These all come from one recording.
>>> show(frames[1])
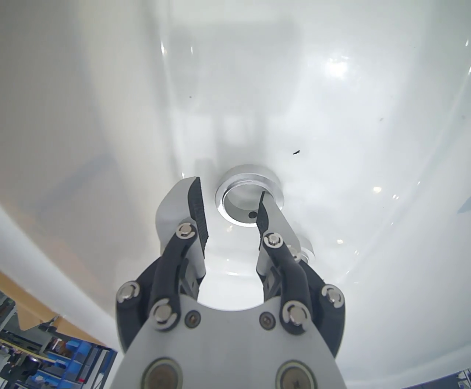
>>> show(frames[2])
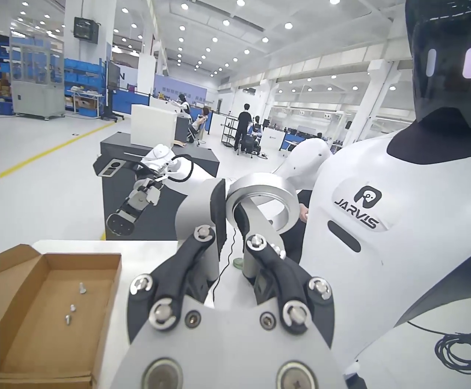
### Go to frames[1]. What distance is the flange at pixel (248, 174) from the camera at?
12.0 cm or so.

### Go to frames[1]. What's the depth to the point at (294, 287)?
The depth is 6.8 cm.

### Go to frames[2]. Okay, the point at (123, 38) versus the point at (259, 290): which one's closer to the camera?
I'd say the point at (259, 290).

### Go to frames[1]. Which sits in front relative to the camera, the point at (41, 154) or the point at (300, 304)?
Looks like the point at (300, 304).

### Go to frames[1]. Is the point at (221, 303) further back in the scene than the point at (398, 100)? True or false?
true

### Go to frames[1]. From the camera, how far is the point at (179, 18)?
Roughly 8.2 cm.

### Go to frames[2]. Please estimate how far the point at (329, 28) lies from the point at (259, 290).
Straight line: 730.8 cm.

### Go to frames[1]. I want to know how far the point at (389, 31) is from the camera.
Somewhere near 7.4 cm.

